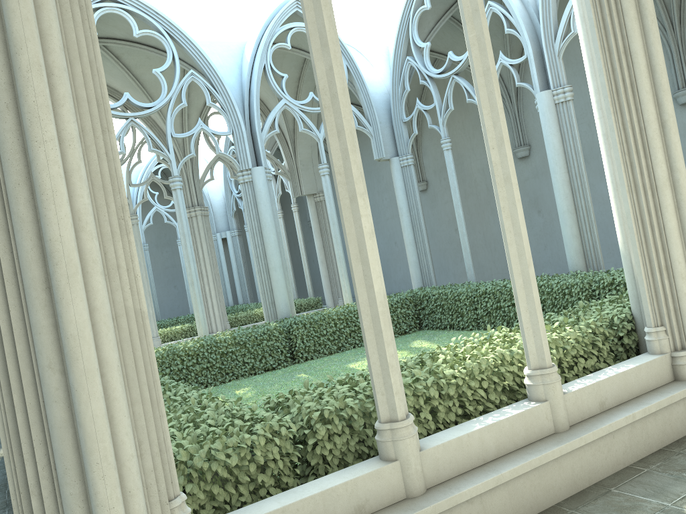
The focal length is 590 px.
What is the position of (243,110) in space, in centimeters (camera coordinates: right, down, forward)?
(-211, -311, 1258)

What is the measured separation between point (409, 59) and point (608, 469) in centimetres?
1109

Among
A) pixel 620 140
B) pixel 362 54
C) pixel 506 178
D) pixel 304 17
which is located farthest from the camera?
pixel 362 54

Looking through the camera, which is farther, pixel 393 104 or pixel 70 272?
pixel 393 104

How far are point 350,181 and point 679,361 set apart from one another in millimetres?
3214

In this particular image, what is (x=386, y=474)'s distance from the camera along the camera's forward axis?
3.43 m

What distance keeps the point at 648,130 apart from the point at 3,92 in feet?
15.0

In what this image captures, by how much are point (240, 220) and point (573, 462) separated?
27493 mm

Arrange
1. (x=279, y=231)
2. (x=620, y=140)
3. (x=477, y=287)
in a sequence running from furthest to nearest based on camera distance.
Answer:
(x=279, y=231) → (x=477, y=287) → (x=620, y=140)

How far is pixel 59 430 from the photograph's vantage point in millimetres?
2532

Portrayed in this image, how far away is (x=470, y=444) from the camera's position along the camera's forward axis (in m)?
3.75

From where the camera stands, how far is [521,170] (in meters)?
16.6

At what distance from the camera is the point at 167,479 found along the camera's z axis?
2882 millimetres

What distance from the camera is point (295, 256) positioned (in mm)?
30105

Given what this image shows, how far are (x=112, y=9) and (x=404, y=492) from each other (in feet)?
35.9

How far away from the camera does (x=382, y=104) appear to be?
14345 mm

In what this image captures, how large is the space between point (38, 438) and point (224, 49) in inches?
485

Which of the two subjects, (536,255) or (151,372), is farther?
(536,255)

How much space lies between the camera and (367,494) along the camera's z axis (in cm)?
335

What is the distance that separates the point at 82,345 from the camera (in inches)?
99.2

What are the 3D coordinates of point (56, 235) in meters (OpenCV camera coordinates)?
(-1.21, -0.09, 2.51)

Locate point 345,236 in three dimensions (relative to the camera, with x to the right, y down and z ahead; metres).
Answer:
(0.01, -0.12, 3.57)

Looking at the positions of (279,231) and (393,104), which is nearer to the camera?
(279,231)
